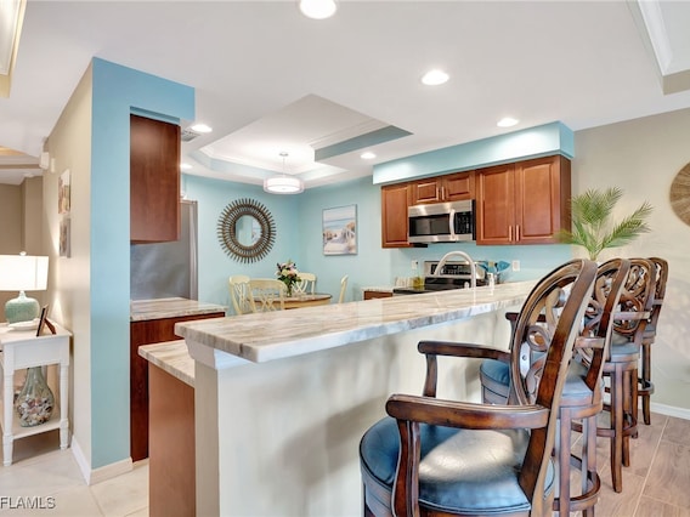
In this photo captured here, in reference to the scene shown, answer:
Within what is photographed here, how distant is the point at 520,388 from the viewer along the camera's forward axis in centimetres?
110

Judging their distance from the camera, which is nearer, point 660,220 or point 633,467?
point 633,467

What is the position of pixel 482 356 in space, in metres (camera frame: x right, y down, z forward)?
(0.46, 0.33, 1.25)

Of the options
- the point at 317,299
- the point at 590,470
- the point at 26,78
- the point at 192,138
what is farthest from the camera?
the point at 317,299

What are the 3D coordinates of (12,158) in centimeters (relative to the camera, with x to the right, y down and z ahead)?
(-389, -118, 460)

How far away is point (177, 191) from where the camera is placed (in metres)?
2.58

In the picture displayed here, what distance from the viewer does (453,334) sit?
1.70 meters

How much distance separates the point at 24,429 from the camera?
2.44 m

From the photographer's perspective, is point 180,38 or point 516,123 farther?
point 516,123

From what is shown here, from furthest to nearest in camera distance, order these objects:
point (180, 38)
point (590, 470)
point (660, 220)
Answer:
point (660, 220)
point (180, 38)
point (590, 470)

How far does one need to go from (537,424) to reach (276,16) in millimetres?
1954

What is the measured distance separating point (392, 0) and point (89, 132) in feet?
5.84

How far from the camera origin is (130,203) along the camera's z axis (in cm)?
238

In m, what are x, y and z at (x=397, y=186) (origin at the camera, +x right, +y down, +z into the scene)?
(0.64, -0.86, 4.51)

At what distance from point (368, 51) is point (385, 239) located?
9.08ft

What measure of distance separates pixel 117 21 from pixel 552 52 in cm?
227

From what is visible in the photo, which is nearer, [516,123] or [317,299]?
[516,123]

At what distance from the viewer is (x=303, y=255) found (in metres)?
6.30

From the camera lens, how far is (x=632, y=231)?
295 cm

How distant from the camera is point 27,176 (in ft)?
17.0

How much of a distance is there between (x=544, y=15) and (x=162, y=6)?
70.5 inches

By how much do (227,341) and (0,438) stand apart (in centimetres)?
299

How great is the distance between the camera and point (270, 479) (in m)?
1.03
